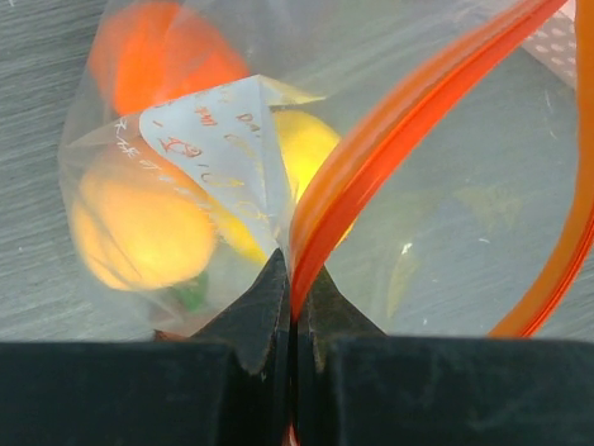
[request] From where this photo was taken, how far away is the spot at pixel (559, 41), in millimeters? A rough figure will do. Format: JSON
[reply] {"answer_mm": 305}
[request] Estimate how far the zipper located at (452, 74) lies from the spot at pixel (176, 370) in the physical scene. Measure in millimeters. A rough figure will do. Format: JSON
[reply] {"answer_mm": 91}
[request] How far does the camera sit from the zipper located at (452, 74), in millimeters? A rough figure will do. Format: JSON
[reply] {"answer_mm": 104}
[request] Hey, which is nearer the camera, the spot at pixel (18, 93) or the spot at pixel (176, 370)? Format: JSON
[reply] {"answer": "spot at pixel (176, 370)"}
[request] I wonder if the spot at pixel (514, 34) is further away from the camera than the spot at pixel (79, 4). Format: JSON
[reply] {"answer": false}
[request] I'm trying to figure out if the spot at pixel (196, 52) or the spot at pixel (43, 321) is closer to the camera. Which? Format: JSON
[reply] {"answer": "spot at pixel (196, 52)"}
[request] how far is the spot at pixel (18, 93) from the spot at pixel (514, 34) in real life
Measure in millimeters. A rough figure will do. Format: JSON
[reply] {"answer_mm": 284}
